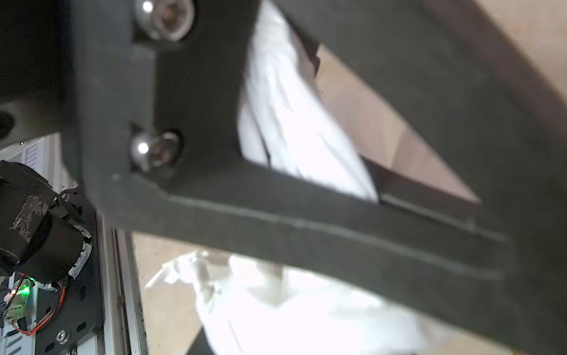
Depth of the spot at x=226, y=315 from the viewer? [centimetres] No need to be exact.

About 7 centimetres.

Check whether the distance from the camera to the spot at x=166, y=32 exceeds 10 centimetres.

No.

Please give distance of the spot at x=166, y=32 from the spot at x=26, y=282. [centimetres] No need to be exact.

About 52 centimetres.

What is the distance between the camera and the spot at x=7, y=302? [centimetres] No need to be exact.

About 45 centimetres.

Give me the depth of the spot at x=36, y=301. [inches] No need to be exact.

About 18 inches.

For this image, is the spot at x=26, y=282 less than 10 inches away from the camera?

No.

